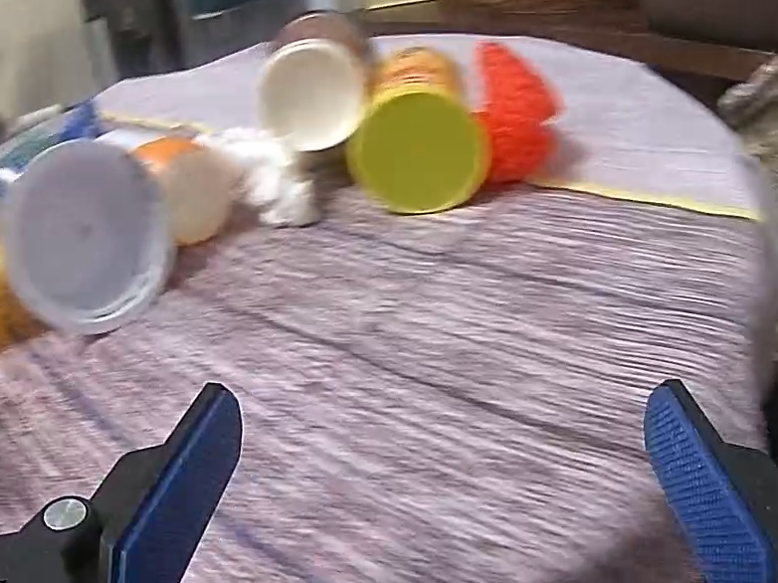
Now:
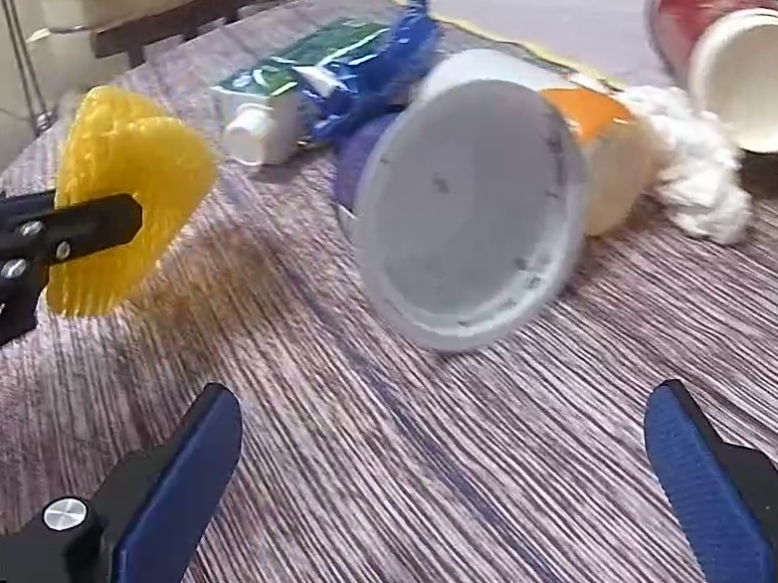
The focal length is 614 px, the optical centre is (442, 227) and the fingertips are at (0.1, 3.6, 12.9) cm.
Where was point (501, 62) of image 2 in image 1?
[121, 135]
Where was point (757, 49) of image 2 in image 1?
[297, 71]
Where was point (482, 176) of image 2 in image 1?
[105, 217]
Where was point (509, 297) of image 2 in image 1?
[131, 294]
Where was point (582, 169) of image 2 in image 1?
[159, 192]
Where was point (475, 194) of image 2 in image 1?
[107, 231]
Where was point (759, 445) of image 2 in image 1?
[296, 345]
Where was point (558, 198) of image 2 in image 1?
[148, 217]
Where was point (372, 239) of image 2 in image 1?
[24, 272]
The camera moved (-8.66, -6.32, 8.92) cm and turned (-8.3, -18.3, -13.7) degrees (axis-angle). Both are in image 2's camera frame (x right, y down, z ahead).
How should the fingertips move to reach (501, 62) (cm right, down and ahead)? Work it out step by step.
Same point in image 1: (121, 135)
Lens distortion: too large to triangulate
Depth ≈ 28.0 cm
Right of the camera ≈ 2.8 cm
Down from the camera ≈ -7.7 cm
Offset = (right, down, depth) − fingertips = (2.8, -7.7, 28.0) − (0.1, 3.6, 12.9) = (2.7, -11.3, 15.1) cm
Would the fingertips close on that exact spot? no
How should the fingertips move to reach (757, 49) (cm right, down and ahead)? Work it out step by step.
Same point in image 1: (297, 71)
Lens distortion: too large to triangulate
Depth ≈ 23.4 cm
Right of the camera ≈ 13.7 cm
Down from the camera ≈ -7.7 cm
Offset = (right, down, depth) − fingertips = (13.7, -7.7, 23.4) − (0.1, 3.6, 12.9) = (13.6, -11.3, 10.5) cm
Would the fingertips close on that exact spot? no
